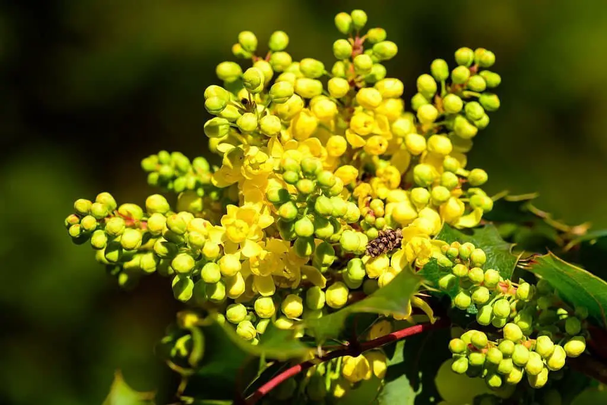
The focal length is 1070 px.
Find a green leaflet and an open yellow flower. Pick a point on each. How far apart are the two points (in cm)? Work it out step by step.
Green leaflet: at (369, 305), depth ≈ 21.6 cm
Open yellow flower: at (246, 227), depth ≈ 24.1 cm
Gap across the image ≈ 3.0 cm
Depth gap = 24.1 - 21.6 = 2.5 cm
Straight-line distance = sqrt(gap across the image^2 + depth gap^2) = sqrt(3.0^2 + 2.5^2) = 3.9 cm
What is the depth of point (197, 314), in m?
0.29
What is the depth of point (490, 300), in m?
0.24
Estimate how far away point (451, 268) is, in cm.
23.9
